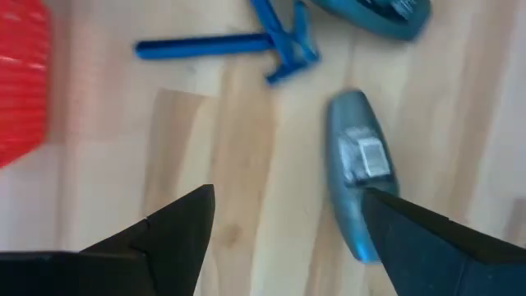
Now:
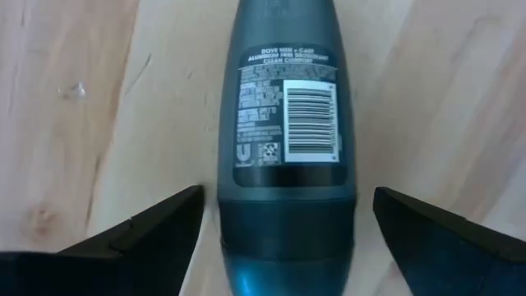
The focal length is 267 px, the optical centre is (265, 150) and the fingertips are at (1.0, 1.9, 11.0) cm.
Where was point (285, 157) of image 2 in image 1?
[368, 173]
